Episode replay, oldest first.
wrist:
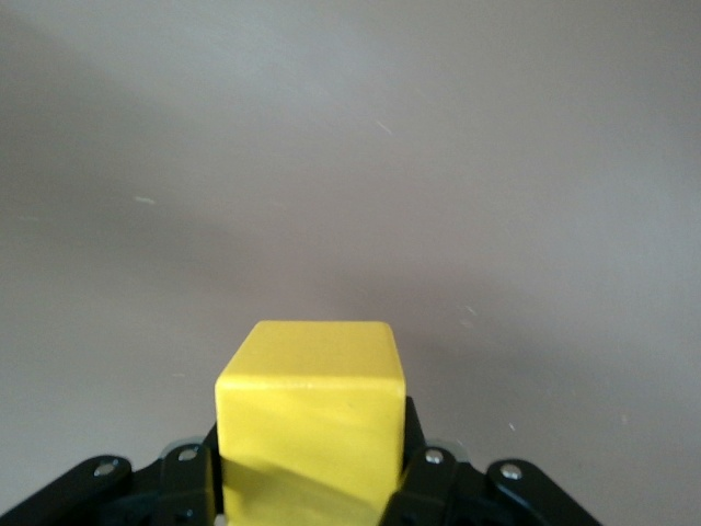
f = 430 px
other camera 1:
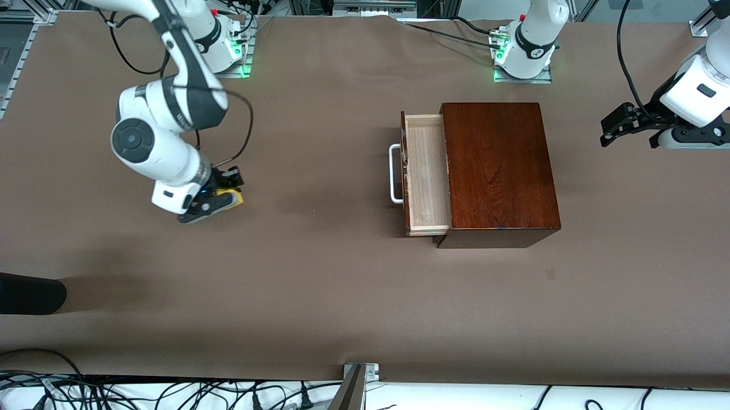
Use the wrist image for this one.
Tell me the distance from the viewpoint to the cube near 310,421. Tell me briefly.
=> The depth of the cube near 310,421 is 4.5 inches.
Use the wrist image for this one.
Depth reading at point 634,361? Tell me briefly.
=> From where the picture was taken, point 634,361 is about 12.6 inches away.
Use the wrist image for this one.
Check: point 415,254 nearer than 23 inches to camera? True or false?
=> true
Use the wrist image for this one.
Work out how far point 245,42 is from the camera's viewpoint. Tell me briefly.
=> The estimated depth of point 245,42 from the camera is 11.6 inches.
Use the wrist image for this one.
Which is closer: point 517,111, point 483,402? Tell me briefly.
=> Point 517,111 and point 483,402 differ in depth, and the closer of them is point 517,111.
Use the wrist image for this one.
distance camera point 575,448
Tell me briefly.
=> Point 575,448 has a depth from the camera of 13.4 inches.
